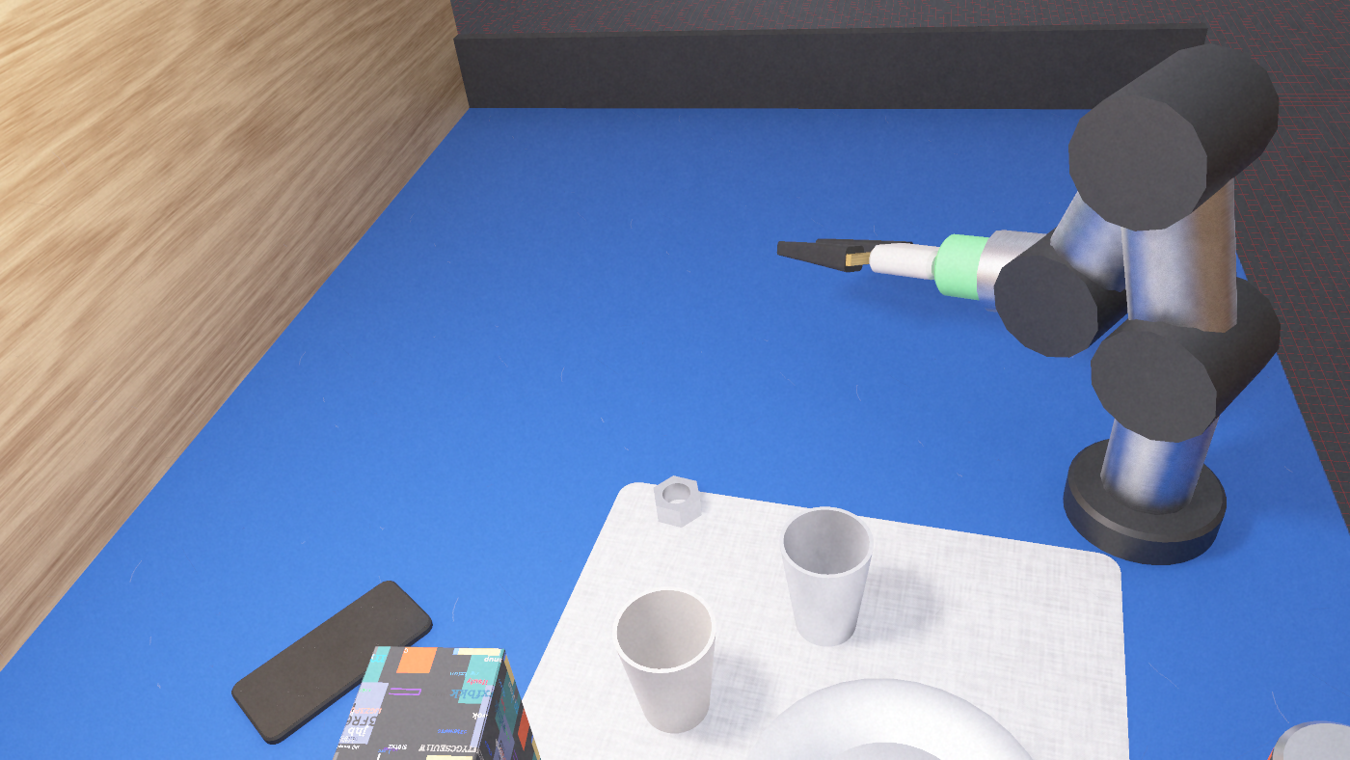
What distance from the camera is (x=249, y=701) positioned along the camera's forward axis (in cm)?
75.6

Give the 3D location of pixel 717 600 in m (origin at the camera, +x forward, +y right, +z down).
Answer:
(0.798, 0.034, 0.177)

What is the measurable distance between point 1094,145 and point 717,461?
16.87 inches

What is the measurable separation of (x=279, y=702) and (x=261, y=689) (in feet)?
0.072

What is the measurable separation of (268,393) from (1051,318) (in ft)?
2.581

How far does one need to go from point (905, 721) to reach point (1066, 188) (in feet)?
2.621

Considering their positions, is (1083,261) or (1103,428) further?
(1103,428)

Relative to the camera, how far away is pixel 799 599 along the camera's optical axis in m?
0.724

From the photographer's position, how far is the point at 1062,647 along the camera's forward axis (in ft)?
2.415

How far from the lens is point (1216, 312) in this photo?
0.673 metres

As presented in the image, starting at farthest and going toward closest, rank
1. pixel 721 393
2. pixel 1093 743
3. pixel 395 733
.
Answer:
1. pixel 721 393
2. pixel 1093 743
3. pixel 395 733

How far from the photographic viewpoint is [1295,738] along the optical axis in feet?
1.815

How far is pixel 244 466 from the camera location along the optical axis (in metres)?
0.978

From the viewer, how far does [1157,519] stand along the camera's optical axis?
77.8 centimetres

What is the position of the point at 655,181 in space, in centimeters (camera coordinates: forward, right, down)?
(135.4, -2.7, -26.9)

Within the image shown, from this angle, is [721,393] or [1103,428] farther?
[721,393]

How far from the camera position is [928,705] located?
27.39 inches
